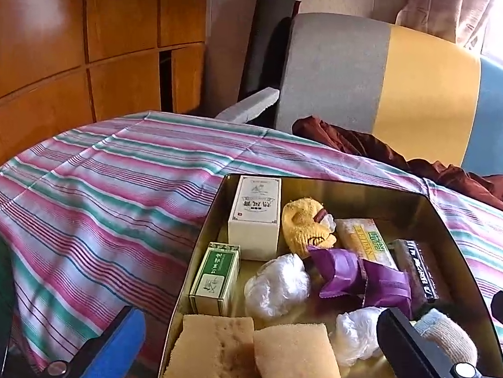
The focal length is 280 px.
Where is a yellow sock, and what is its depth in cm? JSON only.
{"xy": [306, 224], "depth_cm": 30.0}
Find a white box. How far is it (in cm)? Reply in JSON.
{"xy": [255, 217], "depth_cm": 28.6}
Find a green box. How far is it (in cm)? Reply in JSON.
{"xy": [215, 279], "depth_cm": 24.4}
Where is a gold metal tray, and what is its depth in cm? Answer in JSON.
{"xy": [447, 235], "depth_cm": 28.2}
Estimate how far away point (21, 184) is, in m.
0.411
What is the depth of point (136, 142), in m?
0.551
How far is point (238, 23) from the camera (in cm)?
111.0
